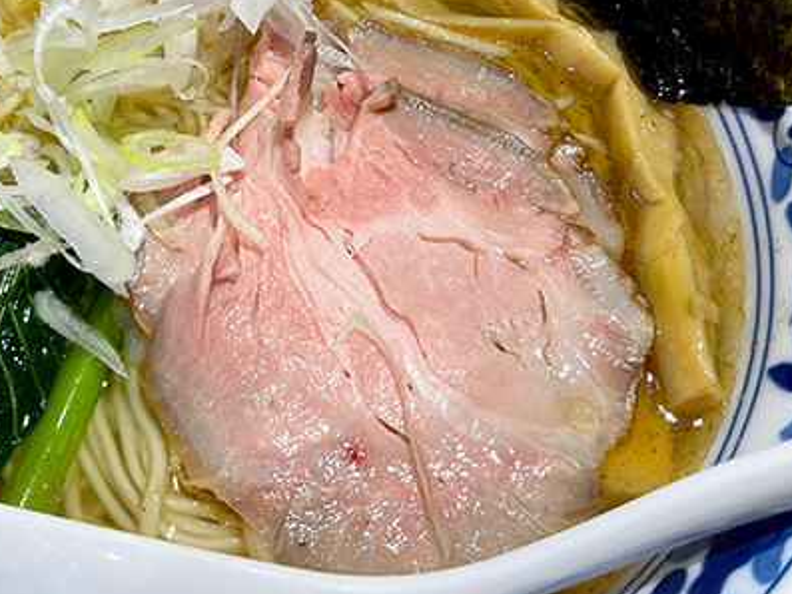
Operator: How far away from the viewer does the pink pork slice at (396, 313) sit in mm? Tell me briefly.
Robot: Roughly 209 mm from the viewpoint.
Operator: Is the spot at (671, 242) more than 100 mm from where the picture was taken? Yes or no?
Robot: Yes.
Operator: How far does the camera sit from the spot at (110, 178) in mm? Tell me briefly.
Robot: Roughly 209 mm from the viewpoint.
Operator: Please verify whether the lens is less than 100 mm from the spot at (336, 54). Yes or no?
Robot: No.
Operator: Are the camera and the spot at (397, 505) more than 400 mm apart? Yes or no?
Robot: No.
